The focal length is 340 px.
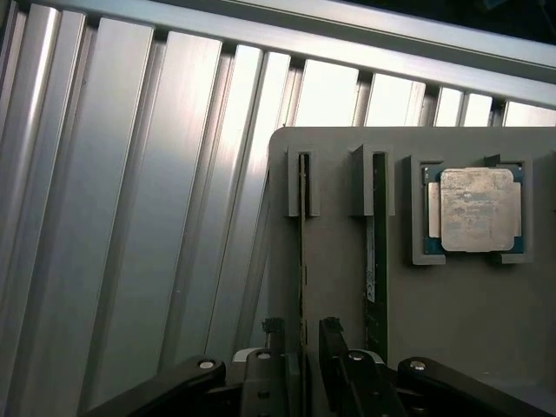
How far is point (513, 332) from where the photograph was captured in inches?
7.39

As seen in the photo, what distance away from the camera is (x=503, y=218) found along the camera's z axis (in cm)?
17.5

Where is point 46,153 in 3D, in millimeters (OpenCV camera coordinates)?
(-130, -34, 191)

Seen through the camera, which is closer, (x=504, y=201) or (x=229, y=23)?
(x=504, y=201)

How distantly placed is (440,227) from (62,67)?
0.226 meters

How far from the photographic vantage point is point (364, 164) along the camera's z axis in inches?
6.51

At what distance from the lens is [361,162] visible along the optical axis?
168mm

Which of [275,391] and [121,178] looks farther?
[121,178]

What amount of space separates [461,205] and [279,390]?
14.0 centimetres

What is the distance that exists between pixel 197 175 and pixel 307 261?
7.9 centimetres

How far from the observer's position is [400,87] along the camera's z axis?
7.73 inches

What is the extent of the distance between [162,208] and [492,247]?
0.177 metres

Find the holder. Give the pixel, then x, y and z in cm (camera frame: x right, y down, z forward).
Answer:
(452,329), at (9.6, 6.4, 18.6)

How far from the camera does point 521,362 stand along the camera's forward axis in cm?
18.8

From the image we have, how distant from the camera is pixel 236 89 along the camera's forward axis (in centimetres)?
19.5

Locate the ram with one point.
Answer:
(301, 252)

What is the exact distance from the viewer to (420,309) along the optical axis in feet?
0.611

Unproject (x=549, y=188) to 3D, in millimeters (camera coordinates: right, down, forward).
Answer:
(153, -13, 190)
